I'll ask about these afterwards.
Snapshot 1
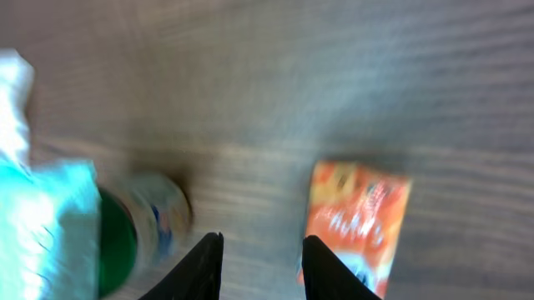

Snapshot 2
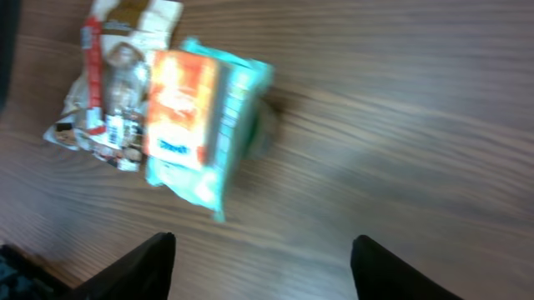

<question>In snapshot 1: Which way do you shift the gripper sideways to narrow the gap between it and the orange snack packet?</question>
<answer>Right.</answer>
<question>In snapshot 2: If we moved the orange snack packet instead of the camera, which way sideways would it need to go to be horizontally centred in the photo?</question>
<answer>Right.</answer>
